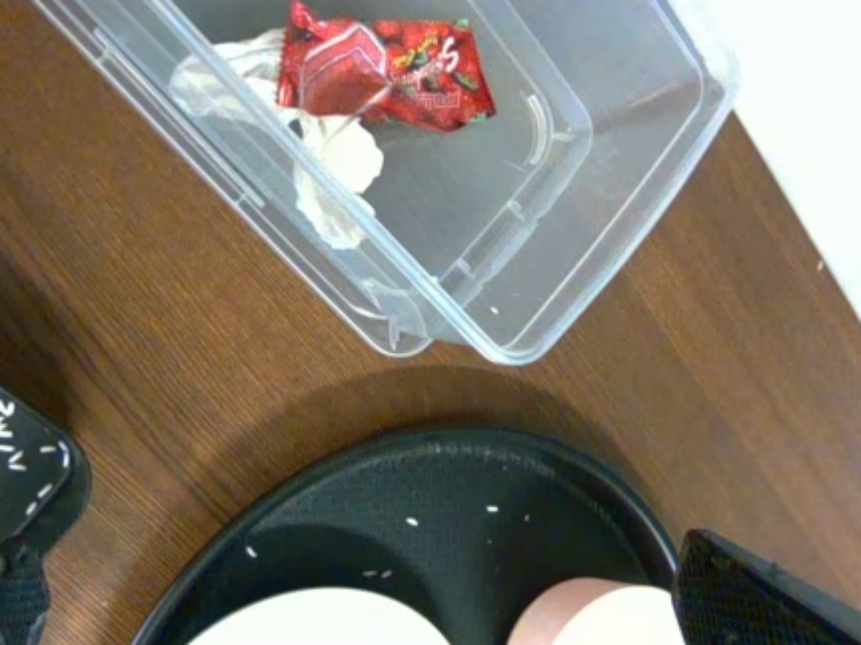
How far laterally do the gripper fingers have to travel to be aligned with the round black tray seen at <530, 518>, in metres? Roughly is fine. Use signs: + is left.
-0.09

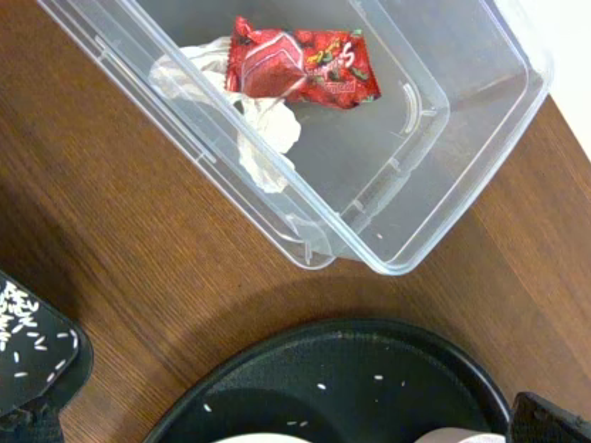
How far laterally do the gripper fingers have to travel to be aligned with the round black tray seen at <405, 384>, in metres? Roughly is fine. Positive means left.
-0.09

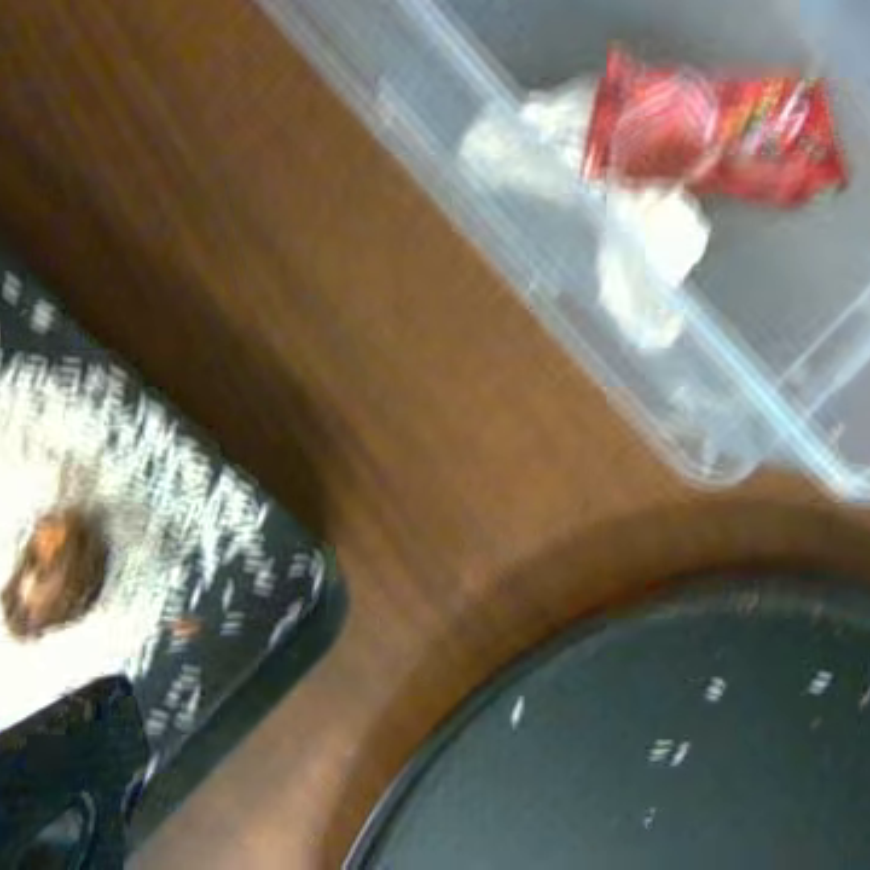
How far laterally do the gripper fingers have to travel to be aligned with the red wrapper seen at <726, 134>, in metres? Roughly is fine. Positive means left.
-0.08

